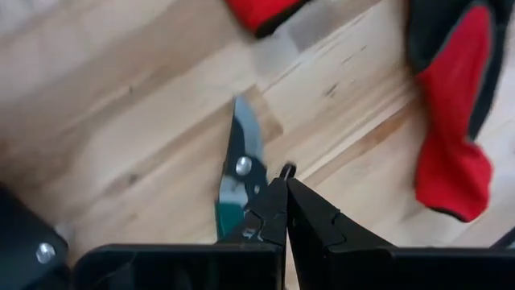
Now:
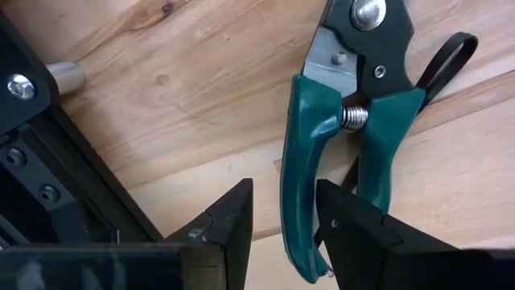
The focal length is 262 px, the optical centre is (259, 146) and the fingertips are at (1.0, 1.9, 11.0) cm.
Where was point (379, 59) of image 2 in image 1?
[254, 181]
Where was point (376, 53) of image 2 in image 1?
[251, 180]
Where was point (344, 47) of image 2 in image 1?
[237, 180]
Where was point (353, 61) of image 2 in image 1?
[243, 185]
